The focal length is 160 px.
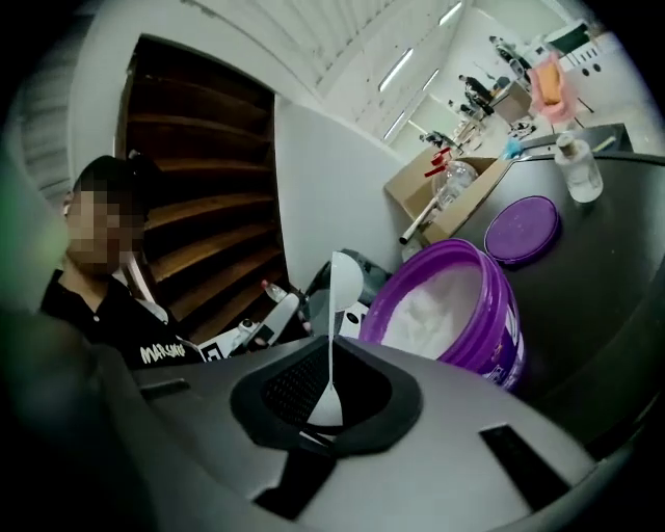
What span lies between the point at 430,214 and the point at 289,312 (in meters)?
0.814

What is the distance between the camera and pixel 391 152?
1118mm

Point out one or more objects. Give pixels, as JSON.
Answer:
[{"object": "scoop", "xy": [346, 277]}, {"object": "tub", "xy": [446, 302]}]

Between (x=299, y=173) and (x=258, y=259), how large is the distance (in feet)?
2.959

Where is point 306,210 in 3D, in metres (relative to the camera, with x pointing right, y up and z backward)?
(-0.277, 0.495, -1.479)

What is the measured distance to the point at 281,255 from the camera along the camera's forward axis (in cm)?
168.3

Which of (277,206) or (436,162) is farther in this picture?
(277,206)

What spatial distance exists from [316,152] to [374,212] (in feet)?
2.501

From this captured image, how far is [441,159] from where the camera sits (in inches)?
22.26

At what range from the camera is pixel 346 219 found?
4.709ft

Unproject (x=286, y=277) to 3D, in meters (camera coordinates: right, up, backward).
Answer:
(-0.576, -0.205, -1.822)

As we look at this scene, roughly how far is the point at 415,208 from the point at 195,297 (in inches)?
65.24

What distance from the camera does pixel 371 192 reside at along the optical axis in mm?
1288

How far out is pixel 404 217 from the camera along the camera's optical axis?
4.265 ft

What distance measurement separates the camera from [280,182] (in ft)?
4.601

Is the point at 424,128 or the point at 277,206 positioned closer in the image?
the point at 277,206

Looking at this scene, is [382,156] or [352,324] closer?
[352,324]

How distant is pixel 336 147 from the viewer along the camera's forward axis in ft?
3.909
